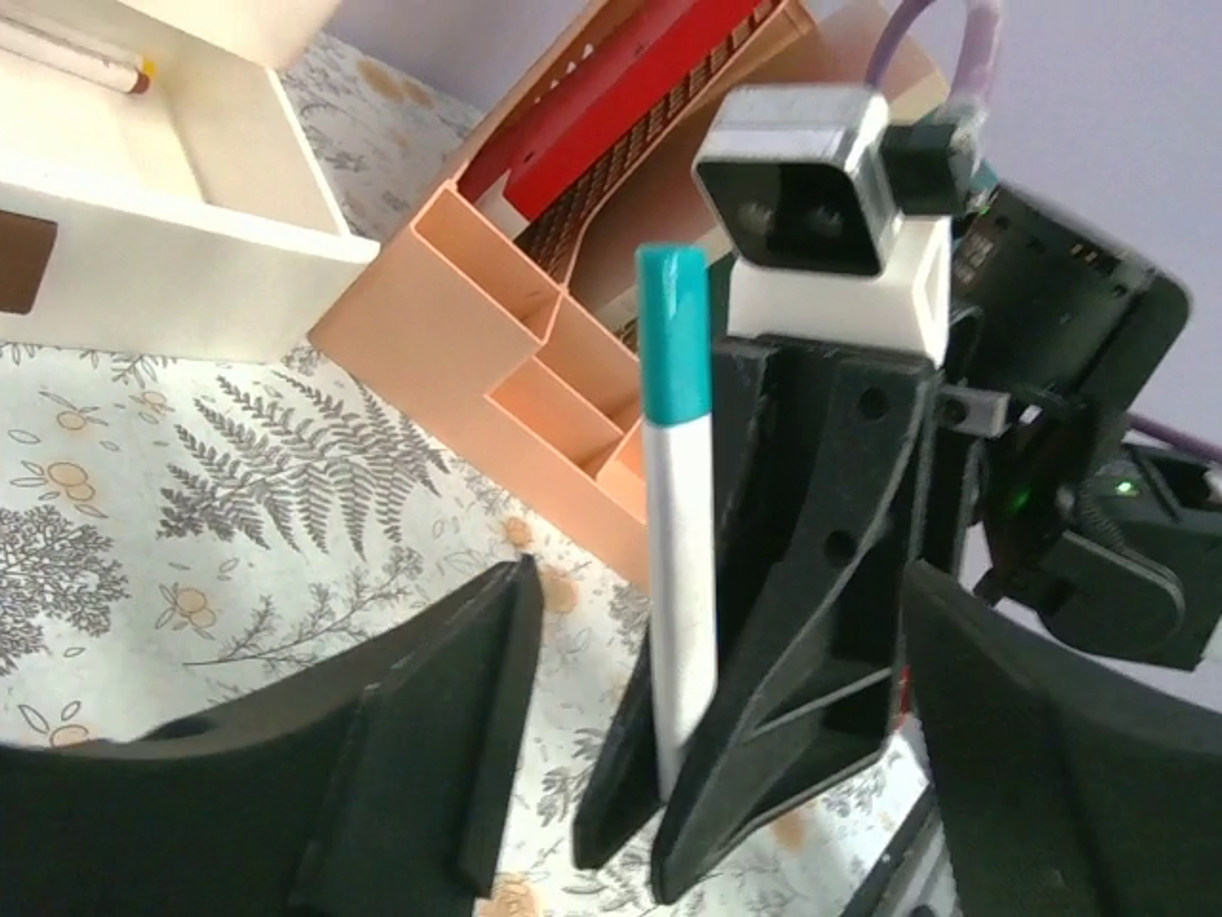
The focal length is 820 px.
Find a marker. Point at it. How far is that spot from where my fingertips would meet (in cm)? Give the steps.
Where the fingertips would meet: pixel (715, 571), depth: about 14.9 cm
Marker: pixel (680, 556), depth: about 15.5 cm
Ahead = object depth - fingertip depth = 15.5 - 14.9 = 0.6 cm
Right of the fingertips: about -0.7 cm
Down from the fingertips: about -0.2 cm
Total distance = sqrt(ahead^2 + right^2 + down^2) = sqrt(0.6^2 + (-0.7)^2 + (-0.2)^2) = 0.9 cm
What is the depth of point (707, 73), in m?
0.544
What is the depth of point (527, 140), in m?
0.482
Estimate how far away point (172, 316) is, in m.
0.325
